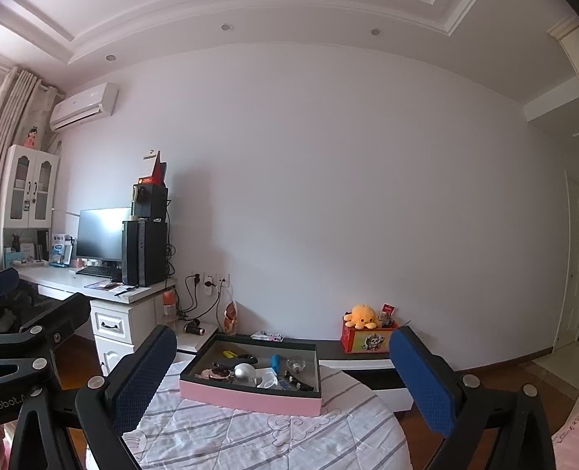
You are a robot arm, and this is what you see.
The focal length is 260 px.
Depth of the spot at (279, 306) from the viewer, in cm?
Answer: approx. 152.3 cm
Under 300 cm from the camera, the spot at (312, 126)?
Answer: yes
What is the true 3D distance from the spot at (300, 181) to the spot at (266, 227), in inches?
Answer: approx. 13.8 in
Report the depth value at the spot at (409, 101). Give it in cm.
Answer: approx. 156.2 cm
